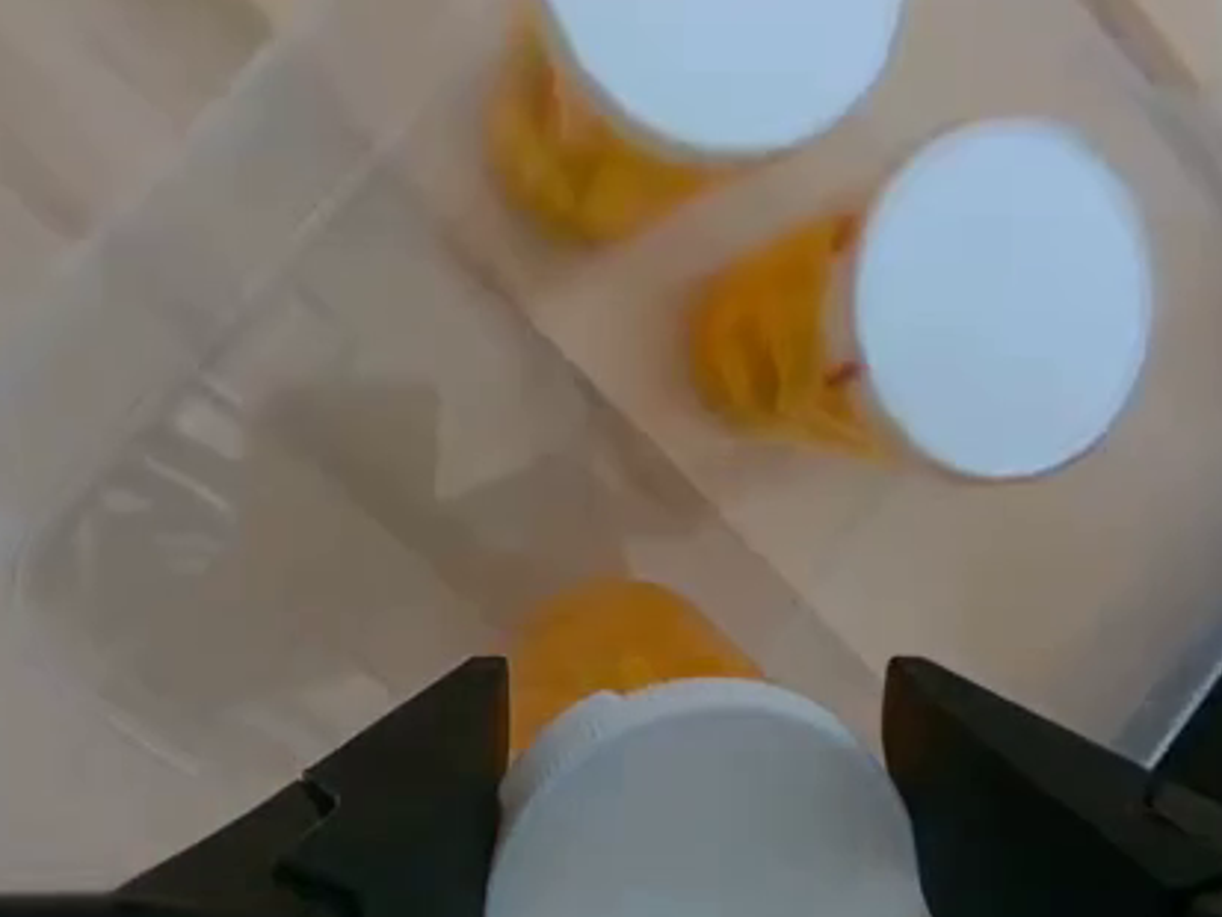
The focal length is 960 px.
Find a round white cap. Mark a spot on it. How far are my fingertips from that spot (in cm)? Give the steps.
Where the fingertips would meet: pixel (705, 693), depth ≈ 10.9 cm
Round white cap: pixel (705, 906), depth ≈ 9.1 cm
Forward = object depth - fingertip depth = 9.1 - 10.9 = -1.8 cm
Right of the fingertips ≈ -0.2 cm
Down from the fingertips ≈ 1.7 cm
Distance = √(forward² + right² + down²) = √((-1.8)² + (-0.2)² + 1.7²) = 2.5 cm
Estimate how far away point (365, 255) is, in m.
0.162
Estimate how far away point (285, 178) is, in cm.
15.8
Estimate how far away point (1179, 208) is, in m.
0.208
